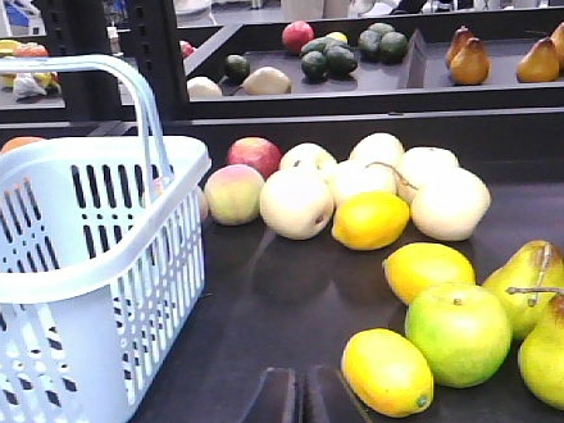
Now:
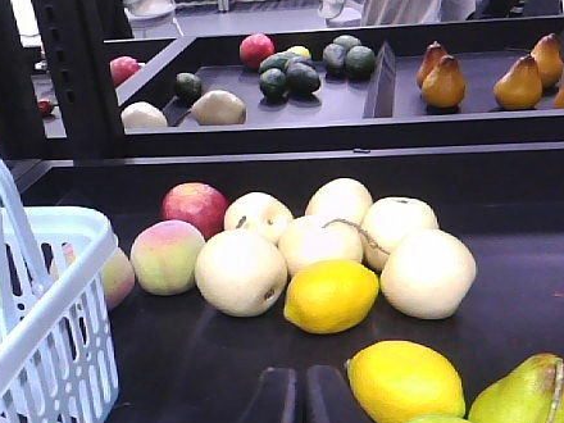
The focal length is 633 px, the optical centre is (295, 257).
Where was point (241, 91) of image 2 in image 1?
[285, 70]
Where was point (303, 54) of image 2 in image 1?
[340, 39]
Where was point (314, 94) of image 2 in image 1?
[351, 74]
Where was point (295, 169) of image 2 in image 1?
[338, 128]
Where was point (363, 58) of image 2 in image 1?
[396, 42]
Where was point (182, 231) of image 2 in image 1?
[247, 171]
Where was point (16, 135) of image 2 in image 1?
[98, 101]
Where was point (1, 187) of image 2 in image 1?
[145, 102]
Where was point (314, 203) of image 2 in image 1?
[355, 152]
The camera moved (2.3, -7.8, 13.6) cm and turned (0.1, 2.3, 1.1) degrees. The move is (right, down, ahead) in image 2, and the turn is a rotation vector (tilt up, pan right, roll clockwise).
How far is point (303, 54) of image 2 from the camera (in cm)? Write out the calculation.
Same point in image 1: (340, 39)
Lens distortion: small
With the camera's turn undone = (340, 39) rotated by (-0.1, -2.3, -1.1) degrees = (310, 40)
Parallax in y = 40 - 54 = -14 px
Pixels from centre = 40 - 257 = -217 px
Depth = (focal length · move down - pixels from centre · move ahead) / parallax = (633 · (-7.8) - (-217) · 13.6) / (-14) = (-4937.4 - (-2951.2)) / (-14) = -1986.2 / (-14) = 141.9 cm
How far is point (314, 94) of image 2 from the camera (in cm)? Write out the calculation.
Same point in image 1: (351, 74)
Lens distortion: small
With the camera's turn undone = (351, 74) rotated by (-0.1, -2.3, -1.1) degrees = (322, 75)
Parallax in y = 75 - 94 = -19 px
Pixels from centre = 75 - 257 = -182 px
Depth = (focal length · move down - pixels from centre · move ahead) / parallax = (633 · (-7.8) - (-182) · 13.6) / (-19) = (-4937.4 - (-2475.2)) / (-19) = -2462.2 / (-19) = 129.6 cm
